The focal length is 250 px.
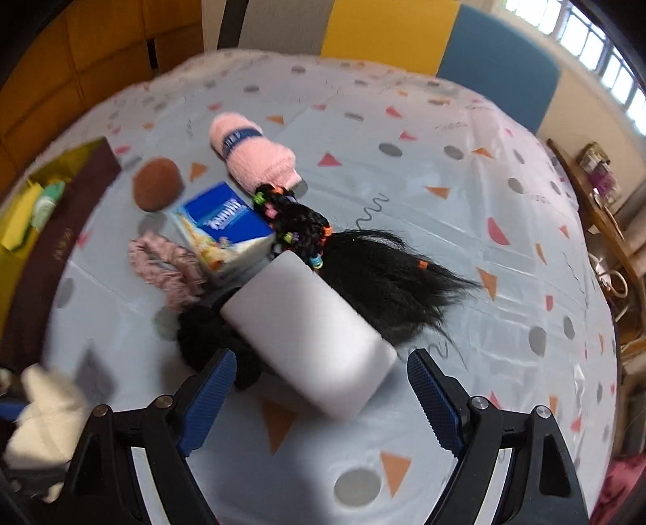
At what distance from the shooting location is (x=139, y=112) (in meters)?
0.293

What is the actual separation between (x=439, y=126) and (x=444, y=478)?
0.441m

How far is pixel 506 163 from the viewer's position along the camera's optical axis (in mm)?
252

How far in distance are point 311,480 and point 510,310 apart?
215 millimetres

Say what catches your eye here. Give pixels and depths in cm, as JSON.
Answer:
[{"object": "white foam block", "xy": [306, 335], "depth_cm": 13.4}, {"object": "pink towel roll", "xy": [254, 158], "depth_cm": 18.1}, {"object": "blue tissue pack", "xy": [222, 230], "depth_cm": 15.7}, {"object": "brown ball", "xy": [156, 184], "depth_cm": 15.8}, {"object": "pink scrunchie", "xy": [161, 266], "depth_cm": 15.3}, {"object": "black scrunchie", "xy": [201, 339], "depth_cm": 12.6}]

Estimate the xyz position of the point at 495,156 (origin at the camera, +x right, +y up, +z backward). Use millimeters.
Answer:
(253, 182, -260)

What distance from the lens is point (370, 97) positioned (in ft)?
1.147

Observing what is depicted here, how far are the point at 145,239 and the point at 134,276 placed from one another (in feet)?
0.101

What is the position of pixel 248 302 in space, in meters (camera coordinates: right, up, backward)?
(-0.040, -0.011, -0.133)

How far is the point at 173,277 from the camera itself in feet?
0.482

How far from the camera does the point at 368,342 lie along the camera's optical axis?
14.0cm

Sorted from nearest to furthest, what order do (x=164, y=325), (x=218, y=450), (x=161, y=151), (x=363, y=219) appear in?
(x=218, y=450), (x=164, y=325), (x=363, y=219), (x=161, y=151)

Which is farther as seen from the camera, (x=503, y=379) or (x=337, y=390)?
(x=503, y=379)

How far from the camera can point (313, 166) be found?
0.233m

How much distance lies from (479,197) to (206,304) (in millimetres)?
302

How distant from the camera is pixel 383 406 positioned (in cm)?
14.3

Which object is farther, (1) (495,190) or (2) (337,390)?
(1) (495,190)

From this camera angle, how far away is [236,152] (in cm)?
18.6
